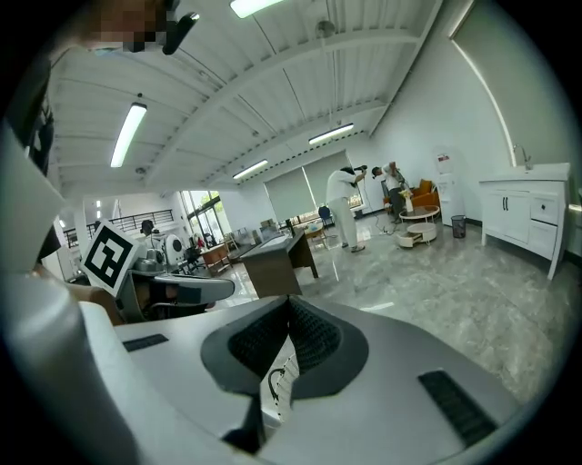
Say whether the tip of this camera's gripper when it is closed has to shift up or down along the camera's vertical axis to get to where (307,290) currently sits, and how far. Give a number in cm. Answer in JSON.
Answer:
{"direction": "down", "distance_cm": 70.1}

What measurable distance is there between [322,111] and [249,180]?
3.48 meters

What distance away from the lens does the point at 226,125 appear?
2030 mm

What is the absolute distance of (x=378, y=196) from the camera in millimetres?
4272

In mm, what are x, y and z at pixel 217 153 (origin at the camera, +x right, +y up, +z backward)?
(-1732, 1830, -2811)

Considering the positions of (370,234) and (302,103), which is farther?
(370,234)

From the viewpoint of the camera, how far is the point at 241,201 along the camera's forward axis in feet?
16.83

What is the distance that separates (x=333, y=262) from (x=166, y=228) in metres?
5.68

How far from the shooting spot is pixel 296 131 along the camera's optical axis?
286.4 centimetres

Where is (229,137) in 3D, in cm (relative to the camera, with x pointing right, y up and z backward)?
(-126.2, 192.9, -239.8)

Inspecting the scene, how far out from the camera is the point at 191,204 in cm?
446.3

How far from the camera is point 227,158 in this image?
3201mm

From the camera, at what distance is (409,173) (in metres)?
2.68

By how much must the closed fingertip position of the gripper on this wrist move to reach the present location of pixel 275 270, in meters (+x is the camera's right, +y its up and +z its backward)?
(-0.129, -0.287, -1.055)

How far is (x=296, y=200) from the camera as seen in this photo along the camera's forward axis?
16.137 ft

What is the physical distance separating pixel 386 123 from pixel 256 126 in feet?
10.94

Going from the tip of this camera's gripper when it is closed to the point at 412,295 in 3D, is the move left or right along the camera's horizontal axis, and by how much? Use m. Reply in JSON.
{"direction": "right", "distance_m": 1.074}

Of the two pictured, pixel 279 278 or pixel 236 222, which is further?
pixel 236 222

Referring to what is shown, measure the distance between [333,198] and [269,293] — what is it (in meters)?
1.70

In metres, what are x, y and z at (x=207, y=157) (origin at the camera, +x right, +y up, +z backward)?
(-1.955, 1.731, -2.747)

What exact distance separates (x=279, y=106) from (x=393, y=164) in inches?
100.31

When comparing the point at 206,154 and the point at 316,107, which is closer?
the point at 316,107

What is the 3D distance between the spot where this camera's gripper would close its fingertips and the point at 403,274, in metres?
1.71

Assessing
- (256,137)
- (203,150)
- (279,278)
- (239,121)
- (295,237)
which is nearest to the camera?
(279,278)

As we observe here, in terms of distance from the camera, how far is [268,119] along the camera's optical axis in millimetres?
2277

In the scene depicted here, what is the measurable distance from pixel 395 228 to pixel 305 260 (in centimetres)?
213.0

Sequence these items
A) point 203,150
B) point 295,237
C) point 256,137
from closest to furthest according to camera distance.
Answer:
point 295,237 → point 203,150 → point 256,137
